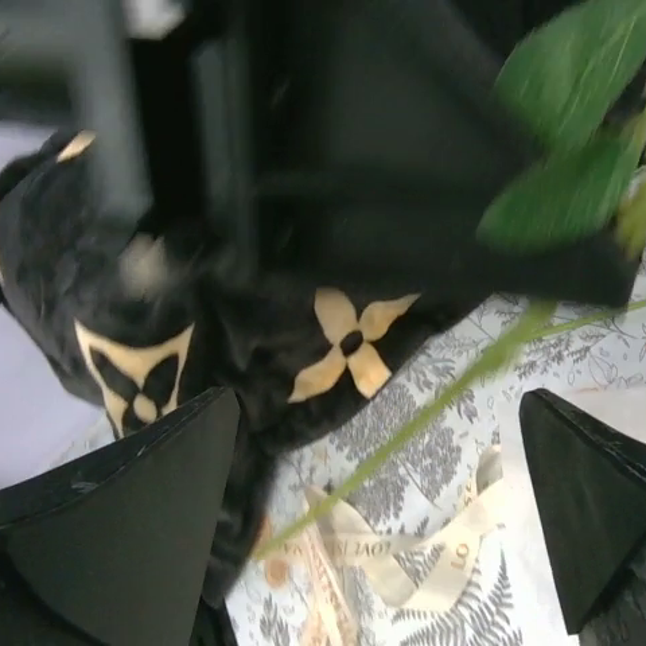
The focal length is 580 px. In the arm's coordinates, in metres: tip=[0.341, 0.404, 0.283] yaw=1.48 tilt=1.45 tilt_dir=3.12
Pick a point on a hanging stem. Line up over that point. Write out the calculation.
Hanging stem: pixel (436, 404)
Spot straight below the gripper: (631, 563)
Gap right in the picture ≈ -0.123 m
Gap up in the picture ≈ 0.133 m
Picture right, in the arm's axes = (cos(yaw), sin(yaw)) = (cos(1.48), sin(1.48)) = (0.091, 0.996)
Picture up, in the arm's axes = (-sin(yaw), cos(yaw)) = (-0.996, 0.091)
Move = gap right * picture right + gap up * picture up = -0.123 * (0.091, 0.996) + 0.133 * (-0.996, 0.091) = (-0.144, -0.110) m
Target = tip + move = (0.341, 0.404) + (-0.144, -0.110) = (0.197, 0.294) m
Distance to move = sqrt((-0.144)^2 + (-0.110)^2) = 0.181 m
Lined up before moving (within 0.02 m)? 0.181 >= 0.02, so no
